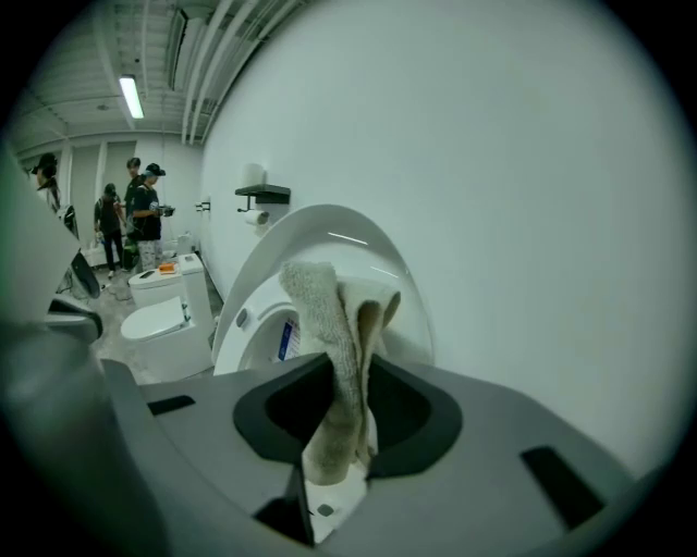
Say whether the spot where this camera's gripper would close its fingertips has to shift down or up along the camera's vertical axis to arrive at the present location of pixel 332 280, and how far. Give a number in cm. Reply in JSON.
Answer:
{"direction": "up", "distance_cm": 5.0}

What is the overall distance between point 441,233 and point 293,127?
555 mm

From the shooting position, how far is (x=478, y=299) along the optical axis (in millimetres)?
216

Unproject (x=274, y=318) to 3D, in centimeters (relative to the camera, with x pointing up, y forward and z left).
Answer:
(-6.1, 22.0, 10.7)

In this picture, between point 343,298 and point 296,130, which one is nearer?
point 343,298

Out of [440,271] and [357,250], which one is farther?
[440,271]

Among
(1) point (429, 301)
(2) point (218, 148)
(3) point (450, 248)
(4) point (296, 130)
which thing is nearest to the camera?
(3) point (450, 248)

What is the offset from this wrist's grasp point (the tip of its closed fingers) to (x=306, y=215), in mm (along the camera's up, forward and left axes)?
(130, 91, 48)

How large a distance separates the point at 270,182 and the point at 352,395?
677mm

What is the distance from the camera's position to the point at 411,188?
25.2 cm

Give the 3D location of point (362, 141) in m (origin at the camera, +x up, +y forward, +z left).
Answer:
(0.281, 0.287, -0.026)

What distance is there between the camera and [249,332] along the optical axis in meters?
0.23

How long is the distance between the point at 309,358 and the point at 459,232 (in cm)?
25.9

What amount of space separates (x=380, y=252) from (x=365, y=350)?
10.9 cm

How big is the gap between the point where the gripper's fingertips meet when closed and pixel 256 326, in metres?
0.18

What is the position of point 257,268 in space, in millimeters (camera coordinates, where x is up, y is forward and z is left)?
(14, 258, 156)

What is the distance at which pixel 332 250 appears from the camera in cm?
21.3

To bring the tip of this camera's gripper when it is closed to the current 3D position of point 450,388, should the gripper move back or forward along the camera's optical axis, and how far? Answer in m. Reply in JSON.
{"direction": "back", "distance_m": 0.052}

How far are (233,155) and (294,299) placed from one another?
132.2 centimetres

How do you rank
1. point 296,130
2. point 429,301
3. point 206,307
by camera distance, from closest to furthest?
point 429,301 < point 296,130 < point 206,307

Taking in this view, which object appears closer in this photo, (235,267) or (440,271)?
(440,271)

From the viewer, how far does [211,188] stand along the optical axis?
4.457 feet

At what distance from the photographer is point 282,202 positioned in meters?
0.49

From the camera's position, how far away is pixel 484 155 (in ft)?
0.56

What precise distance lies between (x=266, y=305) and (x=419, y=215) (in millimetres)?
277

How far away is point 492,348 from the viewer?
0.21m

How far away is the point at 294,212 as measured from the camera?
0.20 metres
